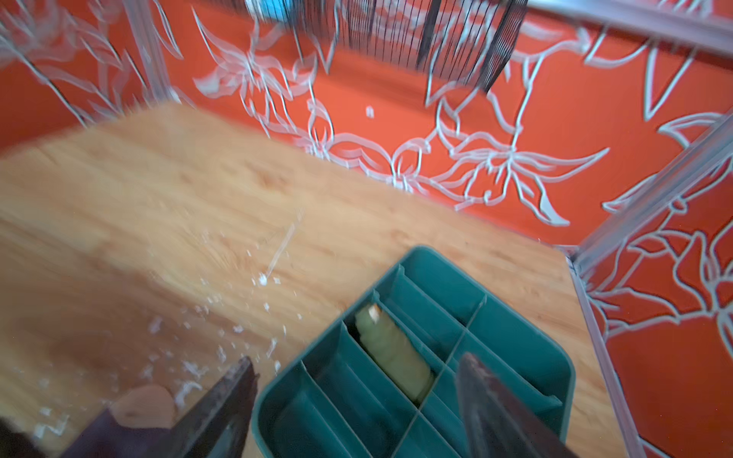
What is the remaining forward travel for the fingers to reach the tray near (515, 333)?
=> 18.4 centimeters forward.
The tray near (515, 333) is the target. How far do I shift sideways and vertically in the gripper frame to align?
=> Shift 21.9 centimeters right and 19.7 centimeters down.
